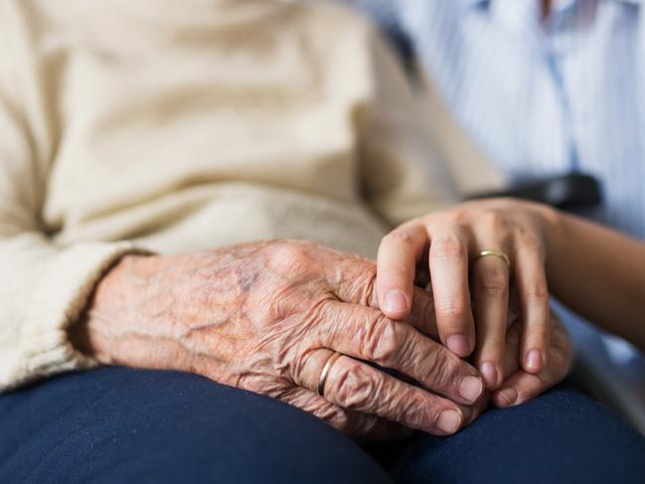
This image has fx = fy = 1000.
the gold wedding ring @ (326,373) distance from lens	41 cm
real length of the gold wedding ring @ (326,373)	2 cm
